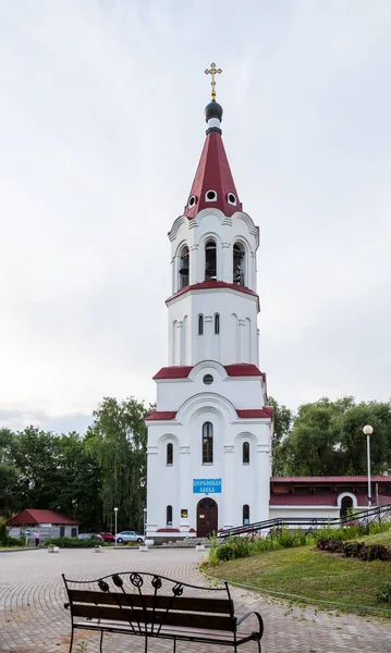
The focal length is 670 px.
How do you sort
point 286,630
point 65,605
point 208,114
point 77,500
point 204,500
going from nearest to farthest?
point 65,605, point 286,630, point 204,500, point 208,114, point 77,500

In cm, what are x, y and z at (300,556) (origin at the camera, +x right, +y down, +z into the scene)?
(251, 553, 1598)

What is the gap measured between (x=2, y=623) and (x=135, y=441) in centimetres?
4605

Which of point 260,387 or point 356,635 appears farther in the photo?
point 260,387

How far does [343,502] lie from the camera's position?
136 ft

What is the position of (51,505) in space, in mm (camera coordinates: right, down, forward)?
(-13233, 16491, 61250)

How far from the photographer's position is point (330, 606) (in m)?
10.9

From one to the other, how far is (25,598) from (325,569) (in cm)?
608

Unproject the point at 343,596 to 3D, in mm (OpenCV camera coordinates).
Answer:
(2542, 4646, 11422)

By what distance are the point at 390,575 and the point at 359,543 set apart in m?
2.46

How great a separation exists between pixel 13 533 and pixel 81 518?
1235cm

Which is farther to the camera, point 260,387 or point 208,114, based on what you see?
point 208,114

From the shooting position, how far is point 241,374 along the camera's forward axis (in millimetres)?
43062

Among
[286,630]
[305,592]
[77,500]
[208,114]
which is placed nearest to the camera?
[286,630]

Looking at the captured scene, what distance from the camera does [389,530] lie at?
707 inches

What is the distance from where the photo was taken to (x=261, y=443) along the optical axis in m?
41.6

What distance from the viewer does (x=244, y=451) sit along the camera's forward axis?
42062 mm

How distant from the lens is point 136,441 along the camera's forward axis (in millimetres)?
55906

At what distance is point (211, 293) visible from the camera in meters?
44.9

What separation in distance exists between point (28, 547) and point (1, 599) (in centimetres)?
2417

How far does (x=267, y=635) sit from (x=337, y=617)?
158cm

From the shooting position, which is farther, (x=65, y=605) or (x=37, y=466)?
(x=37, y=466)

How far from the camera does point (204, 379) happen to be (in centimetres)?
4347
